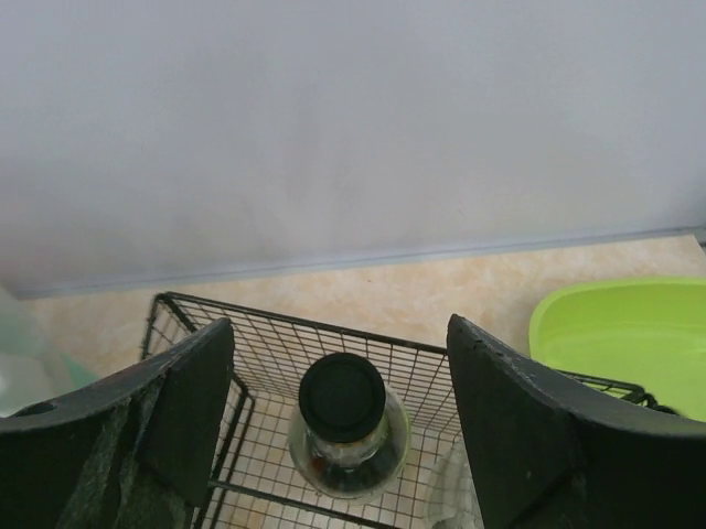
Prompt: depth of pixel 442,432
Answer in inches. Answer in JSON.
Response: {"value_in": 16}

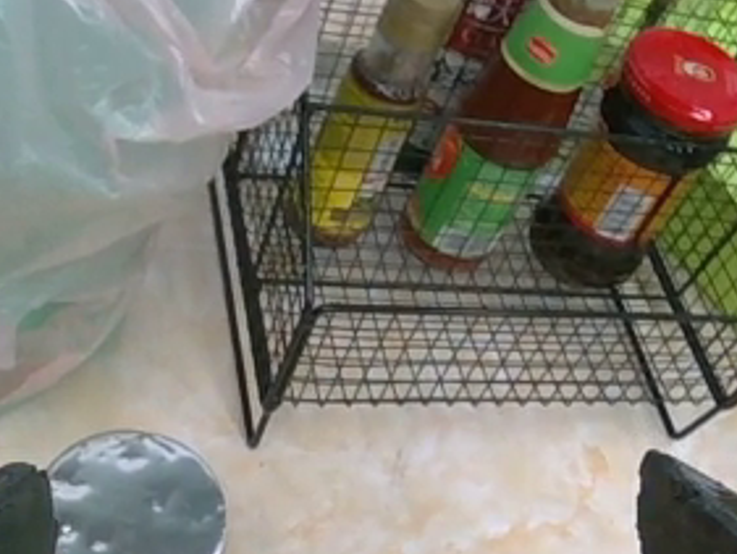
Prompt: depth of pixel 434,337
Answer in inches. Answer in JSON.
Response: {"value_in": 22}

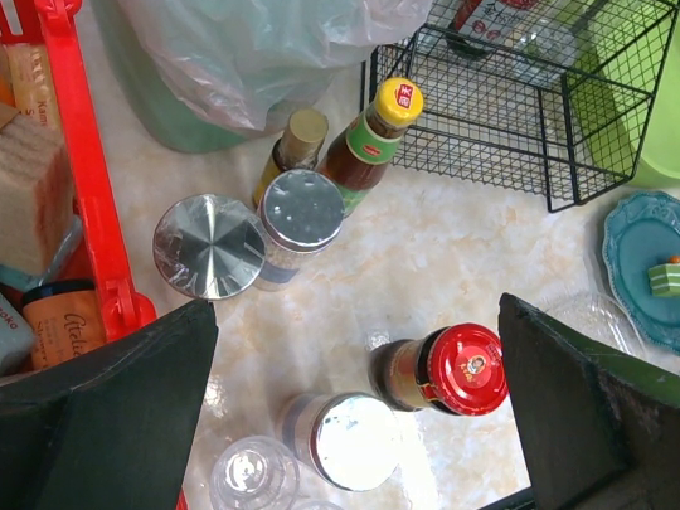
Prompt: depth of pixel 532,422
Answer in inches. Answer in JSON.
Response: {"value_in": 5}

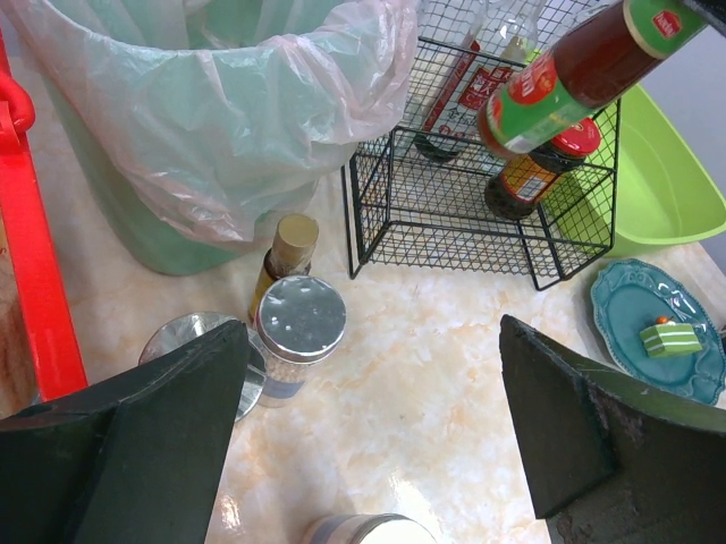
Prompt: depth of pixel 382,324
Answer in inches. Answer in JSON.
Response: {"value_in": 18}

